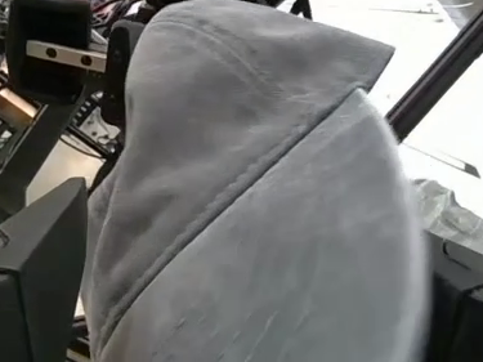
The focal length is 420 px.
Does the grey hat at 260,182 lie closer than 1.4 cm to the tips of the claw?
no
